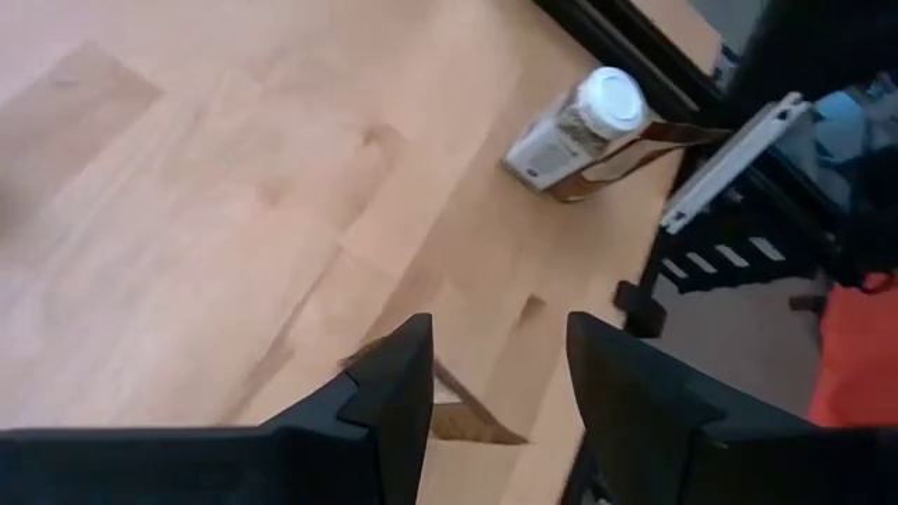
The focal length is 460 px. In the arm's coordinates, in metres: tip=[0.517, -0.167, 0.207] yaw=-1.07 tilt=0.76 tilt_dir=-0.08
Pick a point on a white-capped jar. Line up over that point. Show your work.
White-capped jar: at (594, 114)
Going straight down, the gripper lands at: (321, 364)
Offset right in the image: about 0.133 m
Offset up in the image: about 0.149 m
Image right, in the arm's axes = (cos(yaw), sin(yaw)) = (cos(-1.07), sin(-1.07)) = (0.480, -0.877)
Image up, in the arm's axes = (-sin(yaw), cos(yaw)) = (0.877, 0.480)
Move = offset right * image right + offset up * image up = 0.133 * (0.480, -0.877) + 0.149 * (0.877, 0.480) = (0.195, -0.045) m
Goal = tip + move = (0.517, -0.167) + (0.195, -0.045) = (0.712, -0.212) m
Length of the move = sqrt(0.195^2 + (-0.045)^2) = 0.200 m
Lined up before the move (within 0.02 m)? 0.200 >= 0.02, so no
